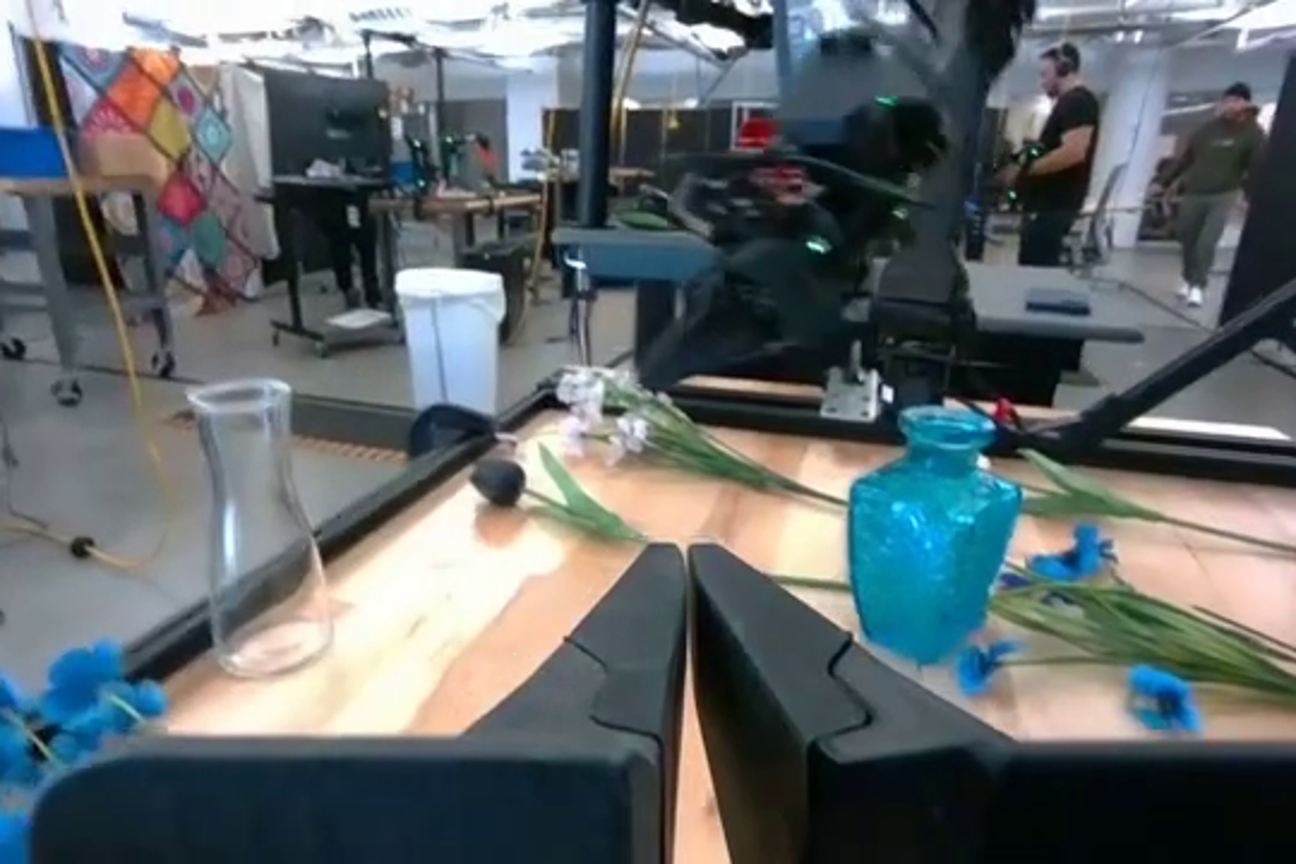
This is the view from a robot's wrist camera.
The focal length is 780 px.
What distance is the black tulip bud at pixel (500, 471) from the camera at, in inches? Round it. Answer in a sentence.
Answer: Looking through the camera, the black tulip bud at pixel (500, 471) is about 23 in away.
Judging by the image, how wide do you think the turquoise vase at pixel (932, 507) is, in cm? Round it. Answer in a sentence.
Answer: The breadth of the turquoise vase at pixel (932, 507) is about 8 cm.
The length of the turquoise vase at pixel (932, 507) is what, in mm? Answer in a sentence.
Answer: Based on the photo, the length of the turquoise vase at pixel (932, 507) is estimated at 130 mm.
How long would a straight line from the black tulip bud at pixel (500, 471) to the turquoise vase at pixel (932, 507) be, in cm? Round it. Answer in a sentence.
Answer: The Euclidean distance from the black tulip bud at pixel (500, 471) to the turquoise vase at pixel (932, 507) measures 32 cm.
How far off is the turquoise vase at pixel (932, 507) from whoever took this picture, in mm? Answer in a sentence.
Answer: From the lens, the turquoise vase at pixel (932, 507) is about 382 mm away.
